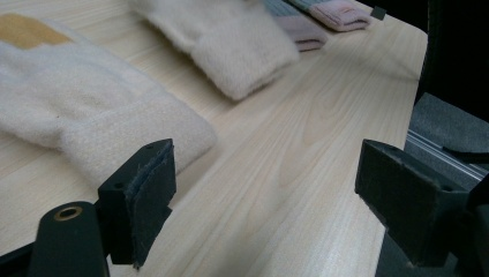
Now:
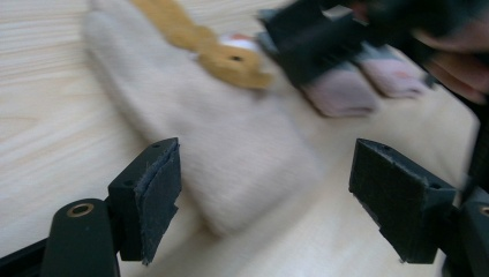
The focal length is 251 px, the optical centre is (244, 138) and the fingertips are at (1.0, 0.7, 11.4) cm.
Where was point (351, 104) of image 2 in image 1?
[301, 38]
